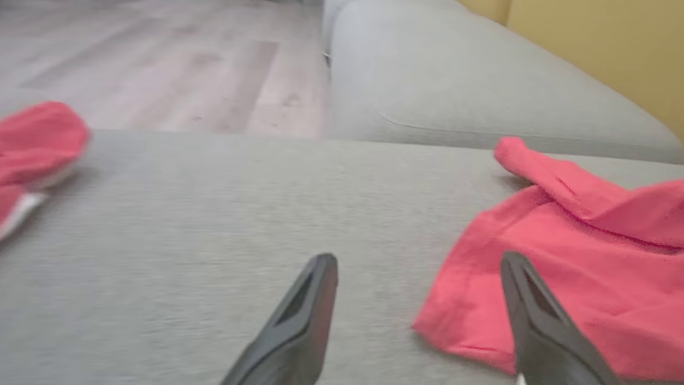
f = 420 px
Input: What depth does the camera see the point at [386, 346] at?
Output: Somewhere near 0.189 m.
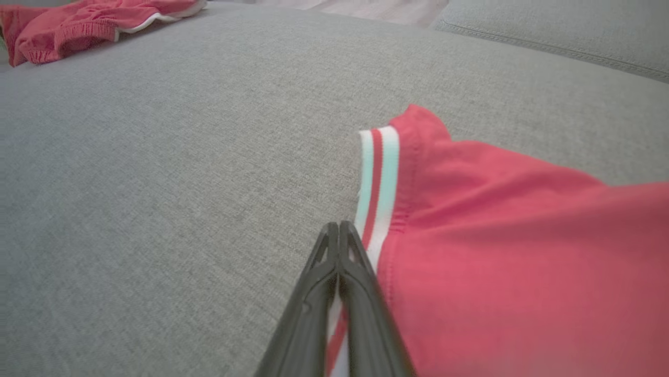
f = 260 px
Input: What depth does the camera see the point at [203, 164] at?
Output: Somewhere near 0.150 m.
